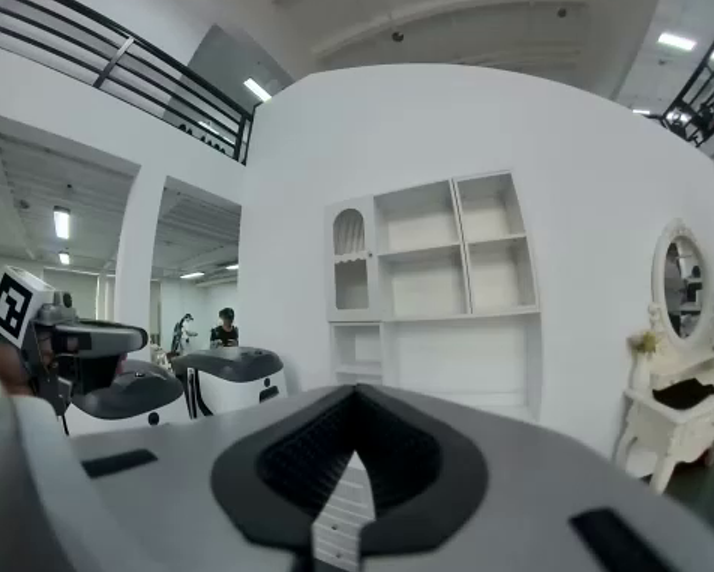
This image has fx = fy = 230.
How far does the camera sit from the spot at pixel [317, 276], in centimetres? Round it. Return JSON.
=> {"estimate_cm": 149}
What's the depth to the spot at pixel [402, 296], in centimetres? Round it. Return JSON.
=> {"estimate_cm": 126}
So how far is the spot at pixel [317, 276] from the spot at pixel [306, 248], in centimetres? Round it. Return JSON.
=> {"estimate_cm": 23}
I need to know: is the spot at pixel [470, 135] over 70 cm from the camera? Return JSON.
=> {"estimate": true}
